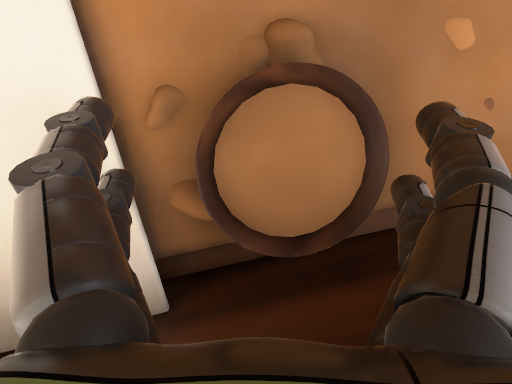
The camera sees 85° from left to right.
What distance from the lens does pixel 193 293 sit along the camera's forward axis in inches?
8.74

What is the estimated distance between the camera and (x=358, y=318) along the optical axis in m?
0.169

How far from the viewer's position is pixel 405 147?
0.205m

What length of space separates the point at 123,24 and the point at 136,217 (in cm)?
11.6

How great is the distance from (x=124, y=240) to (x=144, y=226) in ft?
0.308

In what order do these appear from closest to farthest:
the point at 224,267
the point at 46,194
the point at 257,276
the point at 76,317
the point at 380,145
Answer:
1. the point at 76,317
2. the point at 46,194
3. the point at 380,145
4. the point at 257,276
5. the point at 224,267

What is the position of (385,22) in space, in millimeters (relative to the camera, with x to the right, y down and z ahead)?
(83, -108, 179)

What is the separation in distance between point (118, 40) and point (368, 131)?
0.528 ft

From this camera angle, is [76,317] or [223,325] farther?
[223,325]

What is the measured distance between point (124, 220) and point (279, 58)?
13.0 centimetres

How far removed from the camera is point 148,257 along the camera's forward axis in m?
0.191

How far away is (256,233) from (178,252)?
0.066 metres

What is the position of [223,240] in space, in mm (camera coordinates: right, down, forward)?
(-25, 37, 212)

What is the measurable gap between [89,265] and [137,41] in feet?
0.525

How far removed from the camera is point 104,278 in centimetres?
4.9

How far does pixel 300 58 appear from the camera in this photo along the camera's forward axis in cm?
17.4

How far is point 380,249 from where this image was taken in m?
0.232

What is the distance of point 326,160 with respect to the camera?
0.182m

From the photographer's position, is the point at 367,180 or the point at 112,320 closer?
the point at 112,320

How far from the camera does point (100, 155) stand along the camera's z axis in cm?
9.5

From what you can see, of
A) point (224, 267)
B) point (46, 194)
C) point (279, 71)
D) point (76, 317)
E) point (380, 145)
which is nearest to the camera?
point (76, 317)

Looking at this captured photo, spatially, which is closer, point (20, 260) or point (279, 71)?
point (20, 260)

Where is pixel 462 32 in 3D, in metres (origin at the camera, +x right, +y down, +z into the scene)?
(0.136, -0.105, 0.185)
